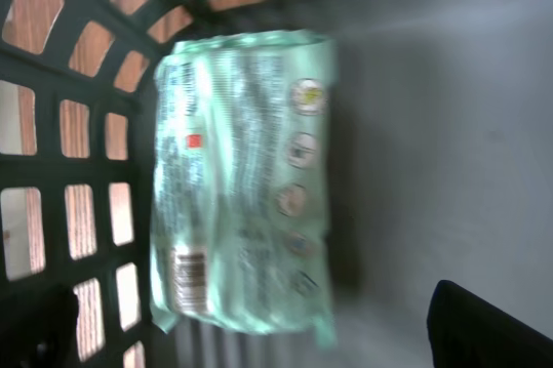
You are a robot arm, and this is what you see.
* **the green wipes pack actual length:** 12cm.
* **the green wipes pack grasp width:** 7cm.
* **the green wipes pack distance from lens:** 13cm.
